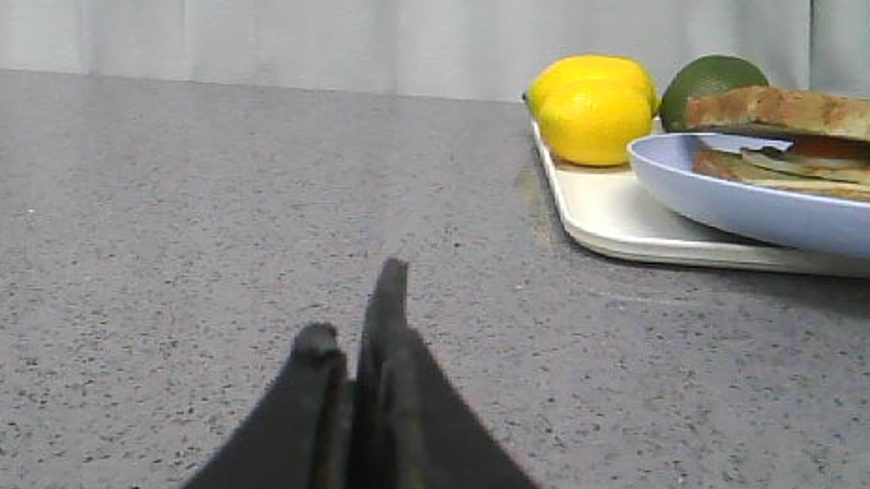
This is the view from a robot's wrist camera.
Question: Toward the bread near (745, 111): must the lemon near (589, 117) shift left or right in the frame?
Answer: right

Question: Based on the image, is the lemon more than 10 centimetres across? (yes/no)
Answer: No

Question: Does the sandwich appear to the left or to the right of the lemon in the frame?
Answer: right

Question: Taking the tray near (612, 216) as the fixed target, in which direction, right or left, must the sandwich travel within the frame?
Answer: left

